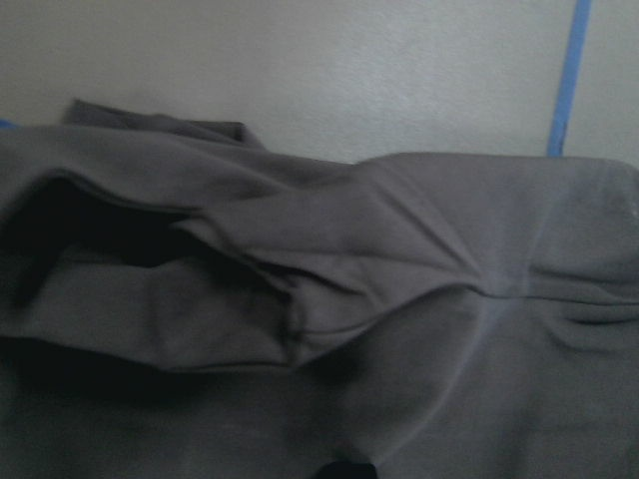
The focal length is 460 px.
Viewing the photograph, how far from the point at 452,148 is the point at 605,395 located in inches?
5.35

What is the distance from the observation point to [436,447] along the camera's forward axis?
19.3cm

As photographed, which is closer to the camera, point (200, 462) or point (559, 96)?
point (200, 462)

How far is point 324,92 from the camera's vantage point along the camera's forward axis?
0.19 m

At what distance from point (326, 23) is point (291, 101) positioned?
38 millimetres

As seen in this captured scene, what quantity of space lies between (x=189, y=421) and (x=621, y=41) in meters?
0.28

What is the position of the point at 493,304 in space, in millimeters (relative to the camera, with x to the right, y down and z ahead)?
(75, 27, 201)

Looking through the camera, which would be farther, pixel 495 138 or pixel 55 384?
pixel 495 138

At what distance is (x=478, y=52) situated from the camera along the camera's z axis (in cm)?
21.4

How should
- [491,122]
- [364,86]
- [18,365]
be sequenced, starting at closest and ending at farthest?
1. [18,365]
2. [364,86]
3. [491,122]

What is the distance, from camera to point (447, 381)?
0.604 feet

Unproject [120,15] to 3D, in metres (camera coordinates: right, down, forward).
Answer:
(-0.070, -0.080, 0.162)

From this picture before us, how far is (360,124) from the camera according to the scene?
0.19 m

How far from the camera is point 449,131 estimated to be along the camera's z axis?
0.21 meters

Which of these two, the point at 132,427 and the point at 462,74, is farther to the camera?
the point at 462,74

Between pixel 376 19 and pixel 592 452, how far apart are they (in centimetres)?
21.7

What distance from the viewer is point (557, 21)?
0.761 ft

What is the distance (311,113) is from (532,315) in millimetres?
134

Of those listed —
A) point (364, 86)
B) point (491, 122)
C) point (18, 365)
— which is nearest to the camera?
point (18, 365)

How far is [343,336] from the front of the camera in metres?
0.17

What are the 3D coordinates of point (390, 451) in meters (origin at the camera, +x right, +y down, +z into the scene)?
(0.027, 0.080, 0.177)

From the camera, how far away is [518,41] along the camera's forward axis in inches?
8.76

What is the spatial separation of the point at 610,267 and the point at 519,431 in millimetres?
86
